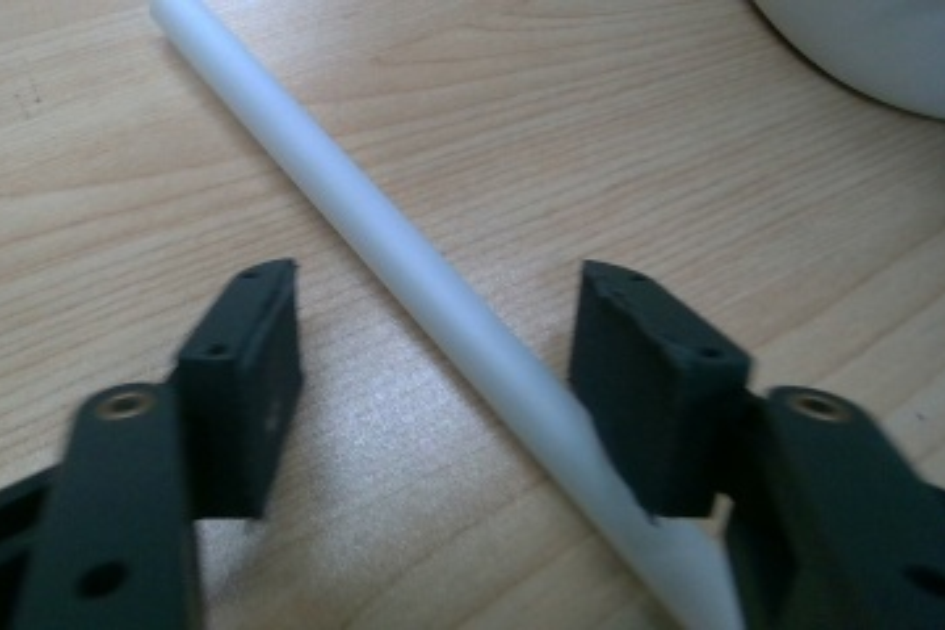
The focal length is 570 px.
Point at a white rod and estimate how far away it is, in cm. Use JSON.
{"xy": [673, 557], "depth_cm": 7.9}
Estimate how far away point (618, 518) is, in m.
0.087
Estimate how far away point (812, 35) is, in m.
0.139
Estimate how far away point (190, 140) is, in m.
0.131
